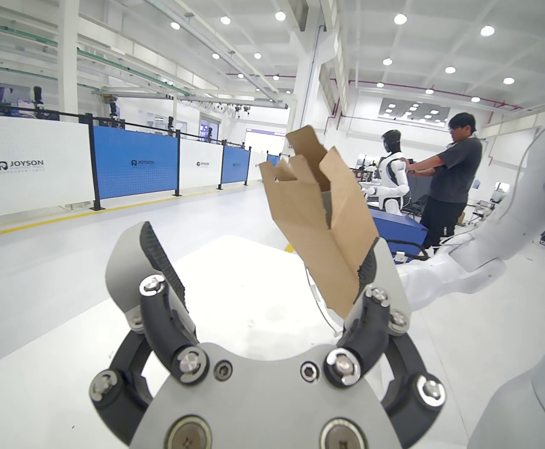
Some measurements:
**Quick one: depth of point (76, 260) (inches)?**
Roughly 62.2 inches.

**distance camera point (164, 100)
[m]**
The camera is 5.851 meters from point (164, 100).

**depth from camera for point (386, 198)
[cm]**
227.1 centimeters from the camera.

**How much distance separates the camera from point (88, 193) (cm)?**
Looks like 246.3 centimeters.

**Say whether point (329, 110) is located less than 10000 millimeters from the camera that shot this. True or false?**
true

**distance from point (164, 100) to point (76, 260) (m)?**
It comes to 6.061 meters.

